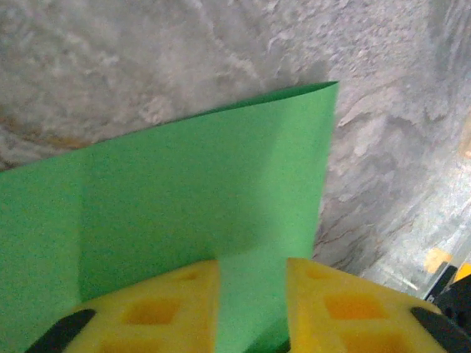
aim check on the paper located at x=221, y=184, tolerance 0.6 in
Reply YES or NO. NO
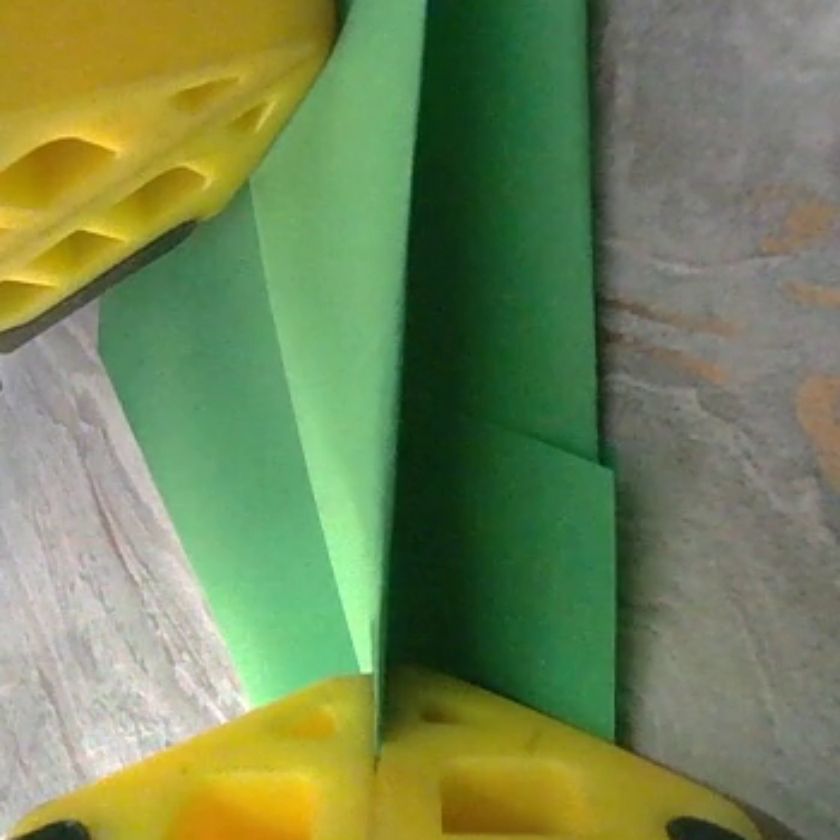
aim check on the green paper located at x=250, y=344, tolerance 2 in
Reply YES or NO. YES
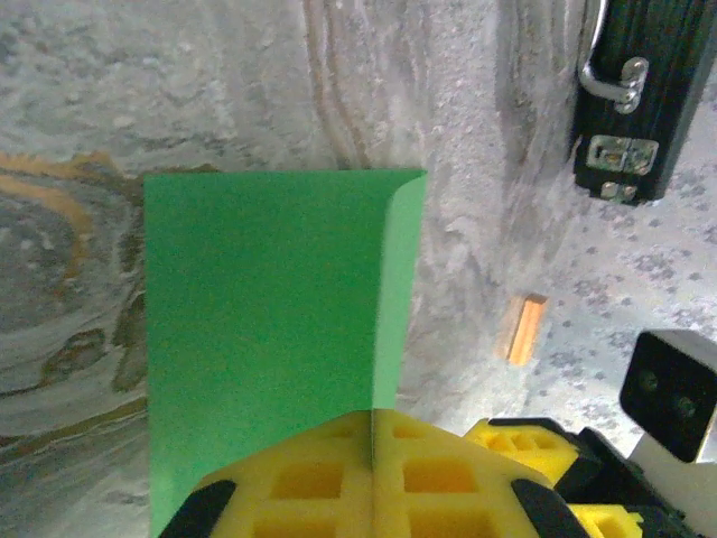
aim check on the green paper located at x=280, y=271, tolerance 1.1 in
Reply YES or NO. NO
